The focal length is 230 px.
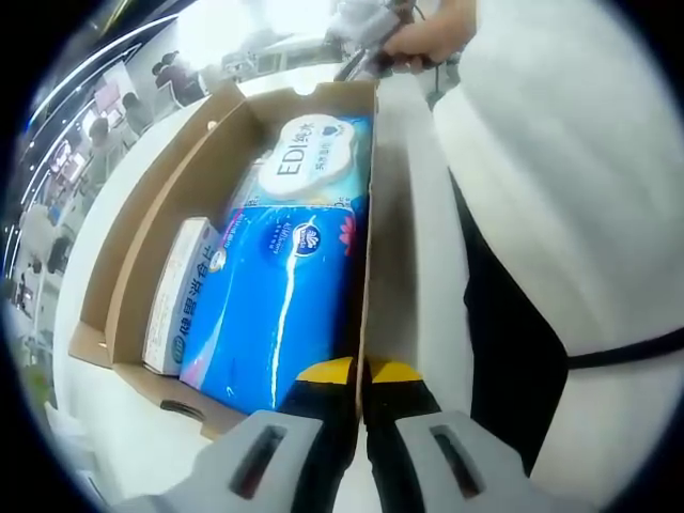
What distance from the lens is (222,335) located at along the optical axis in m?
0.11

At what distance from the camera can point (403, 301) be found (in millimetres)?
165

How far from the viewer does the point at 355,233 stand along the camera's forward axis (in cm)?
13.8

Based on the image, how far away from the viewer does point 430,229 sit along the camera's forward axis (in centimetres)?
19.2

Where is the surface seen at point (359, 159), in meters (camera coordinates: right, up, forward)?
(0.005, 0.078, 0.163)

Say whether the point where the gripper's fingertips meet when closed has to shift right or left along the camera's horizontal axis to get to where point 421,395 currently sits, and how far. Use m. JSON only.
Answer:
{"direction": "right", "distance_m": 0.027}

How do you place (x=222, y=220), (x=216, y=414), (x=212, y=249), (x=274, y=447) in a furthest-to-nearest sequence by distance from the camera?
(x=222, y=220) → (x=212, y=249) → (x=216, y=414) → (x=274, y=447)

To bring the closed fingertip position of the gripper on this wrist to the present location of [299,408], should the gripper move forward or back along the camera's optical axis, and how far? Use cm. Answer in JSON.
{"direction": "back", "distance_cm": 6.1}

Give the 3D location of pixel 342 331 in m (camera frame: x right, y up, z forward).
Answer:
(-0.005, -0.038, 0.118)

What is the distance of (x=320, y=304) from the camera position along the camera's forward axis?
11.4 cm

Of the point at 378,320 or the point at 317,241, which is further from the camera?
the point at 378,320

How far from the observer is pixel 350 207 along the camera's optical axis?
0.467ft

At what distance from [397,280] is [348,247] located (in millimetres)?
60

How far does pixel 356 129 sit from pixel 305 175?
75mm

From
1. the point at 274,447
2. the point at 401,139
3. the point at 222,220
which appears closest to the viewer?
the point at 274,447

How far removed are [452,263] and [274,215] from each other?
0.14m

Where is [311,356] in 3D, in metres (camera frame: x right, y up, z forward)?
(-0.020, -0.047, 0.103)

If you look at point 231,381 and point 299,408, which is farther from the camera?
point 231,381

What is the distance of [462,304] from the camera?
0.16 meters

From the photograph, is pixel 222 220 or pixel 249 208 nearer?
pixel 249 208

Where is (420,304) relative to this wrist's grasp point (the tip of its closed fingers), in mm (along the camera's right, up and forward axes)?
(54, 18, 39)

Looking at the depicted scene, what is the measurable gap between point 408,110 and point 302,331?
35.2 centimetres

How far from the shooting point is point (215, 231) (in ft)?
0.48

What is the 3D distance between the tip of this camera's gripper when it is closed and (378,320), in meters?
0.04

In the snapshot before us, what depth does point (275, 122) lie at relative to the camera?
0.714 feet

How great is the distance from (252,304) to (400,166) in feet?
0.67

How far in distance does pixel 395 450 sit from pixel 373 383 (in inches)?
1.26
